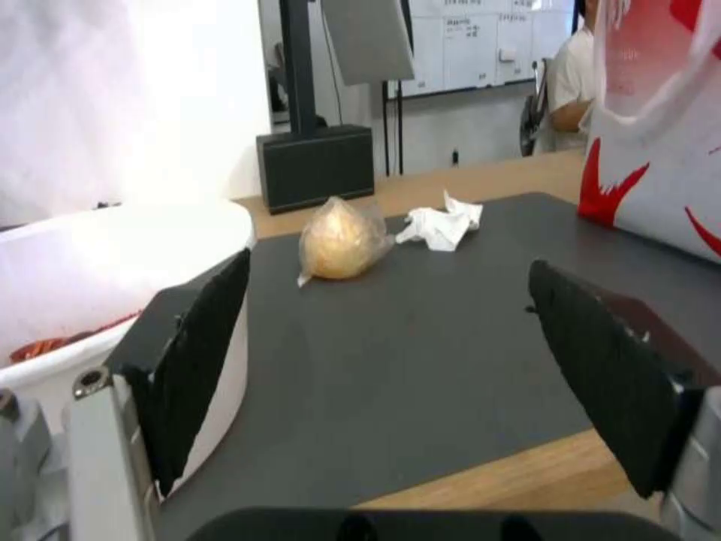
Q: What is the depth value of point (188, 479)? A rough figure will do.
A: 21 cm
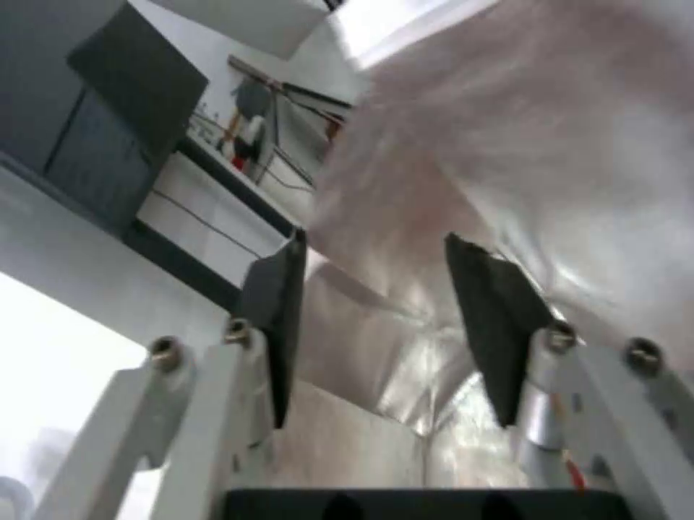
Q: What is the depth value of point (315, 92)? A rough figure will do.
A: 288 cm
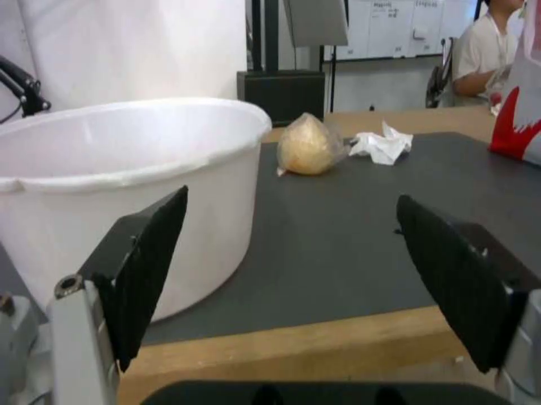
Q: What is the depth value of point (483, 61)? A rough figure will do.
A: 182 cm
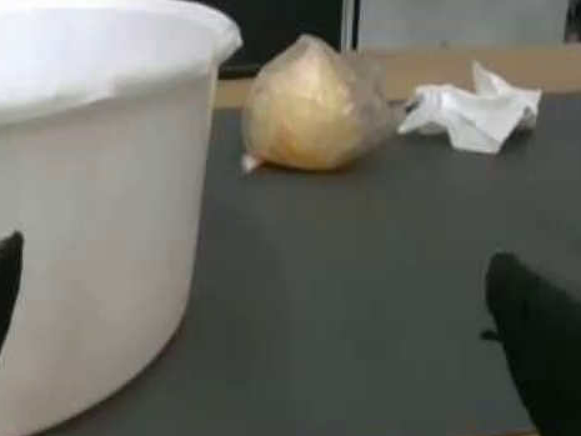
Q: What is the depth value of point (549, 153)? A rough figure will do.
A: 47 cm
